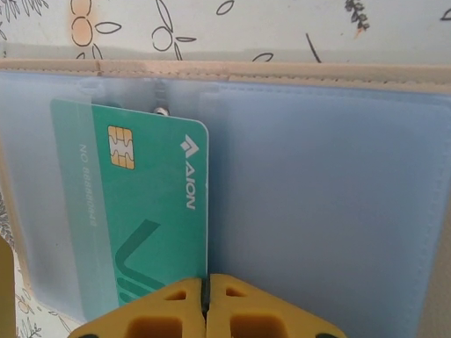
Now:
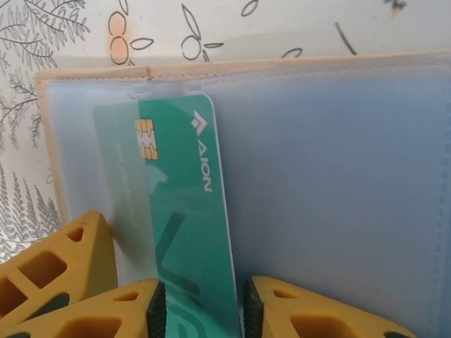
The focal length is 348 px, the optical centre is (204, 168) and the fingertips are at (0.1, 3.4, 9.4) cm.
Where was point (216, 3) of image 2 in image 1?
out of view
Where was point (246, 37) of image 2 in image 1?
[220, 35]
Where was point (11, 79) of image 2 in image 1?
out of view
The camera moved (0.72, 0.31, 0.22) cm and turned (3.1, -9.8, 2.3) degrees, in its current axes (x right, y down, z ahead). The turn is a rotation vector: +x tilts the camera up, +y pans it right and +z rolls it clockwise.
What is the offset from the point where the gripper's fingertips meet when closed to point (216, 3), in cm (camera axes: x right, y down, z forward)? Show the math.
Same point in image 1: out of view, so can't triangulate
Depth ≈ 8.6 cm
Right of the camera = (x - centre x) * depth / focal length = (216 - 204) * 8.6 / 348 = 0.3 cm
Down from the camera = (y - centre y) * depth / focal length = (3 - 168) * 8.6 / 348 = -4.1 cm
Offset = (right, down, depth) - fingertips = (0.3, -4.1, 8.6) - (0.1, 3.4, 9.4) = (0.2, -7.5, -0.8) cm
If I closed now, would that point be between the fingertips? no
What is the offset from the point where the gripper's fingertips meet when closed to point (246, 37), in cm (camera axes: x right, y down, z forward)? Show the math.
Same point in image 1: (220, 35)
Lens distortion: small
With the camera's turn undone = (220, 35) rotated by (-3.1, 9.8, -2.3) degrees = (275, 52)
Disparity in x = 275 - 246 = 29 px
Pixels from centre = 275 - 204 = 71 px
Depth = (focal length * move right - pixels from centre * move ahead) / disparity = (348 * 0.72 - 71 * 0.22) / 29 = (250.56 - 15.62) / 29 = 234.94 / 29 = 8.1 cm
Right of the camera = (x - centre x) * depth / focal length = (246 - 204) * 8.1 / 348 = 1.0 cm
Down from the camera = (y - centre y) * depth / focal length = (37 - 168) * 8.1 / 348 = -3.0 cm
Offset = (right, down, depth) - fingertips = (1.0, -3.0, 8.1) - (0.1, 3.4, 9.4) = (0.9, -6.4, -1.3) cm
If I closed now, would that point be between the fingertips? no
